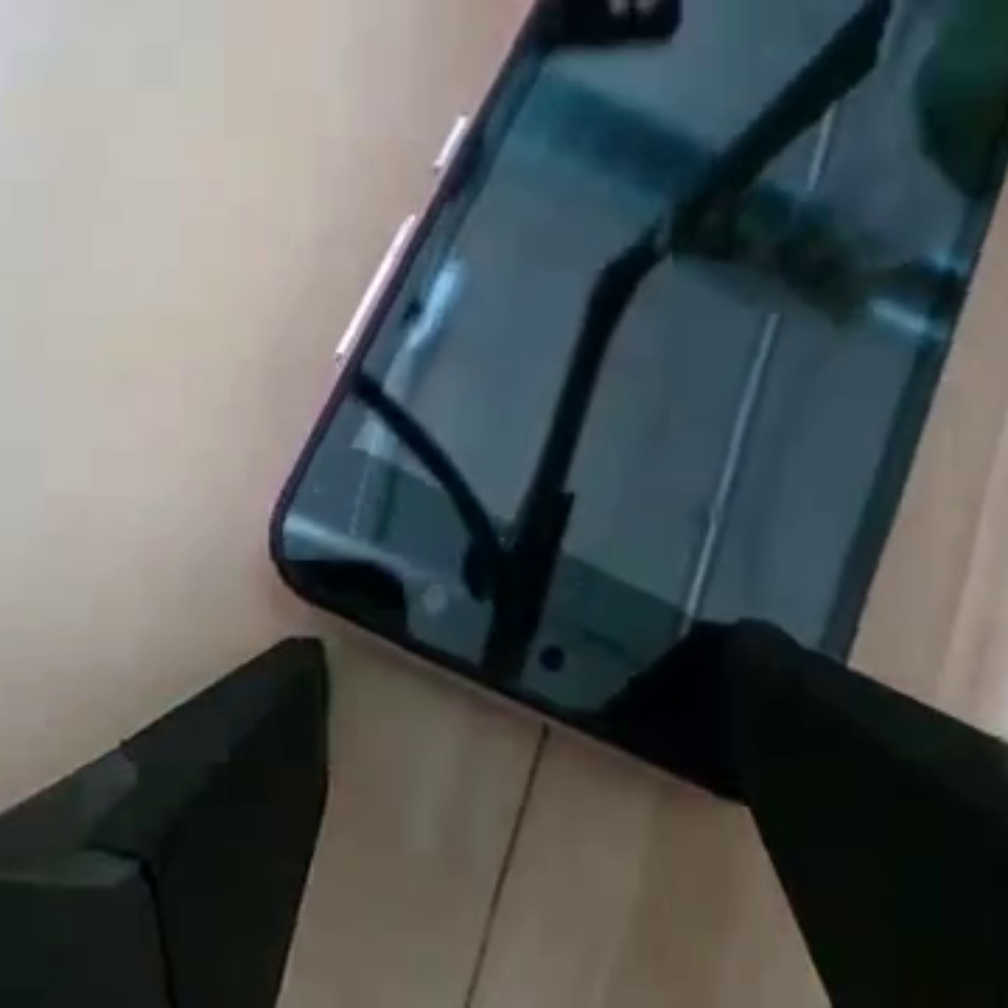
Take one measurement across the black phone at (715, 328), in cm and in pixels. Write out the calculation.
Actual span ≈ 7.2 cm
Edge pixels: (418, 213), (924, 410)
Apparent span = sqrt((924 - 418)^2 + (410 - 213)^2) = 543 px
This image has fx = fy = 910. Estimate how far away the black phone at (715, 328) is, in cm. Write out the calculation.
Distance from the camera = focal length * actual span / apparent span = 910 * 7.2 / 543 = 12.1 cm
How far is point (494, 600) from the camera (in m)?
0.11
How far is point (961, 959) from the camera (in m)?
0.07
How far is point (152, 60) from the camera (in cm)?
11.4
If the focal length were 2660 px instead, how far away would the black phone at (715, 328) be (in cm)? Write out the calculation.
Distance from the camera = focal length * actual span / apparent span = 2660 * 7.2 / 543 = 35.3 cm
